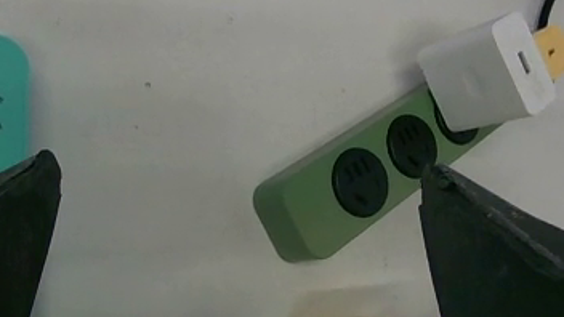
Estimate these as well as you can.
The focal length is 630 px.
For someone opposite the camera, to bring the power strip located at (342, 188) closer to the white adapter, should I say move it to your left or right?
[a] left [b] right
-> [a] left
Suppose the robot is aiming for the power strip but is positioned above the white adapter by mistake. To fix this, should it move right or left?
[a] left [b] right
-> [a] left
If objects were handed over in order from the top of the image to the bottom, which of the power strip or the white adapter would be handed over first?
[a] the white adapter [b] the power strip
-> [a] the white adapter
